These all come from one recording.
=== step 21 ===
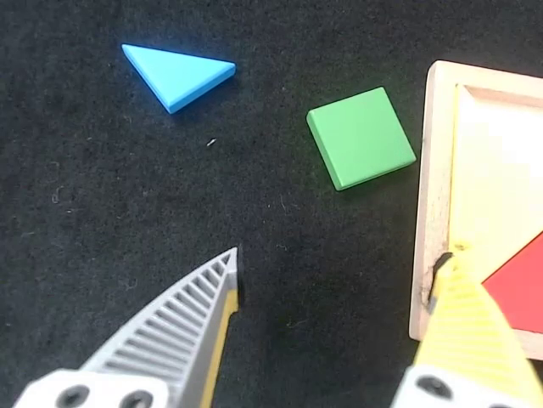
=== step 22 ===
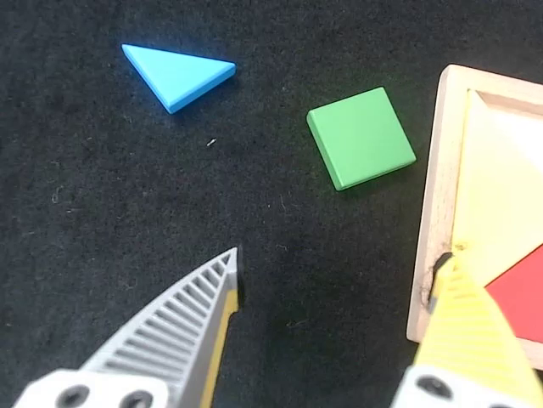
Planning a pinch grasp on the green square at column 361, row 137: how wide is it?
Approximately 3.6 cm.
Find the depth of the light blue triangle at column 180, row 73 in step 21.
Roughly 15.9 cm from the viewpoint.
